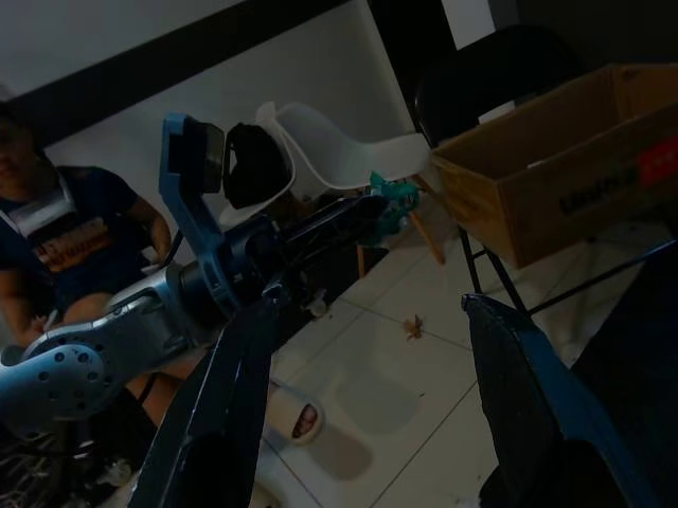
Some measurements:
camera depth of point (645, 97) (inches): 33.6
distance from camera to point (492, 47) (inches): 40.7
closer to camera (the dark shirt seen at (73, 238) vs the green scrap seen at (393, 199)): green scrap
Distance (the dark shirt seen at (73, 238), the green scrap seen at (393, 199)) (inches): 50.5
